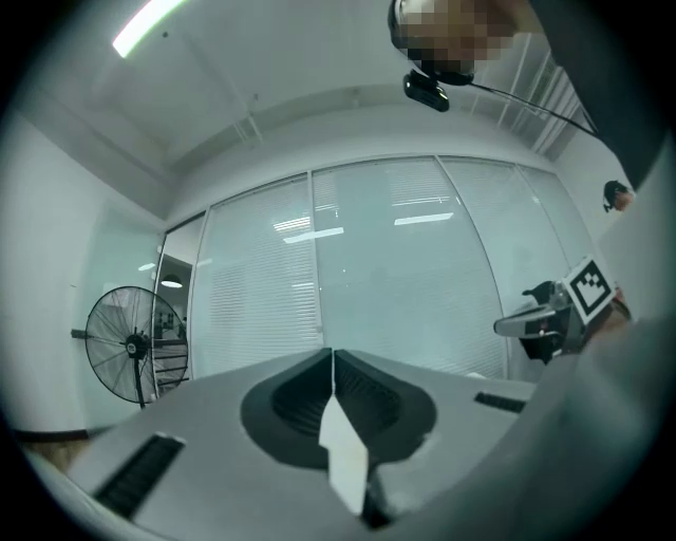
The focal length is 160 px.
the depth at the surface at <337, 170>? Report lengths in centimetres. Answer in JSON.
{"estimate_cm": 116.6}

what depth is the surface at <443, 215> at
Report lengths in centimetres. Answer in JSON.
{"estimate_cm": 92.8}

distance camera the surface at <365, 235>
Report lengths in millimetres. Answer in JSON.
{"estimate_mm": 955}

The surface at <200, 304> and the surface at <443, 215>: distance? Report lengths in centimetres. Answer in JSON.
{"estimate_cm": 188.4}

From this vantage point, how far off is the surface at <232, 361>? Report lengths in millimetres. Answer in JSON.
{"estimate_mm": 830}

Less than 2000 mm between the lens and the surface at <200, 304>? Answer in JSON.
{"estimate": true}

